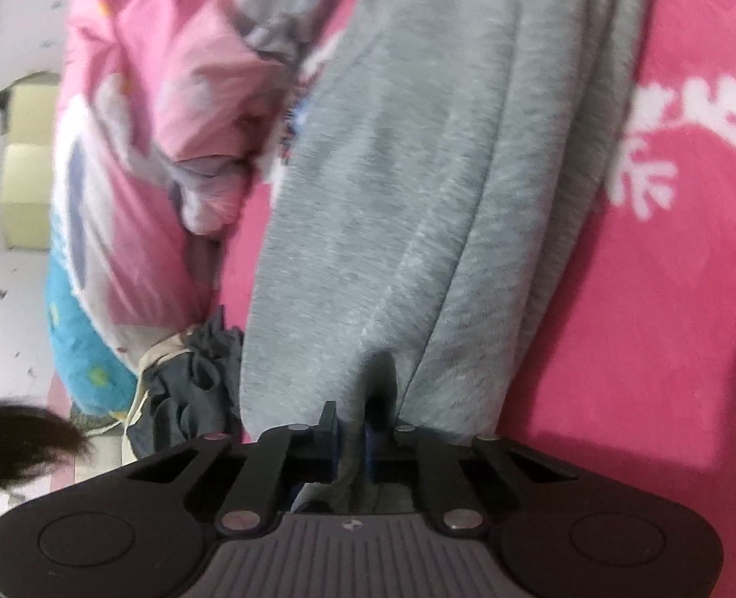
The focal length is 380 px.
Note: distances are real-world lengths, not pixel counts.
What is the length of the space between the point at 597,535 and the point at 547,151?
9.6cm

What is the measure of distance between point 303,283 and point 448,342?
0.540 ft

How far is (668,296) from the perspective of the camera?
0.09 meters

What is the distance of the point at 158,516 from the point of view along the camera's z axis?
0.05 metres

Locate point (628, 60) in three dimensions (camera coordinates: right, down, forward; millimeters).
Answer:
(90, -84, 88)

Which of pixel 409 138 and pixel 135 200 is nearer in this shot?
pixel 409 138

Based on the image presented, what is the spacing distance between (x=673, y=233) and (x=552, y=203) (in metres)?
0.04

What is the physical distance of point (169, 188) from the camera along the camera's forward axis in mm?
526

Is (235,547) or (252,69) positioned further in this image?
(252,69)

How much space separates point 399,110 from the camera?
6.95 inches

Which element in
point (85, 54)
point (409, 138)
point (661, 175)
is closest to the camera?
point (661, 175)

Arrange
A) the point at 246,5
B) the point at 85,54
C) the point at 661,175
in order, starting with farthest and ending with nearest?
1. the point at 85,54
2. the point at 246,5
3. the point at 661,175

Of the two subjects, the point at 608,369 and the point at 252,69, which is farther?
the point at 252,69

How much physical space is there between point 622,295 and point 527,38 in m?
0.09

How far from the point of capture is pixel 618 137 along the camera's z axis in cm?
10.1

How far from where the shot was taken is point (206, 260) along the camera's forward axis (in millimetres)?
664

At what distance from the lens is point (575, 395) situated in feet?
0.37

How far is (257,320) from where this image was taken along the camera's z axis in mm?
286

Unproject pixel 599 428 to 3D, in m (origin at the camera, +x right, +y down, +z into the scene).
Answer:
(0.076, 0.041, 0.102)

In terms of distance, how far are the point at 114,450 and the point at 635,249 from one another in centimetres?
146.9

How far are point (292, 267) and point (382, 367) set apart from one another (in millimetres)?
167

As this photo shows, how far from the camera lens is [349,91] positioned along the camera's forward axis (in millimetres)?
224

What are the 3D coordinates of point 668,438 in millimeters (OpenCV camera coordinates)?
(90, 39, 81)
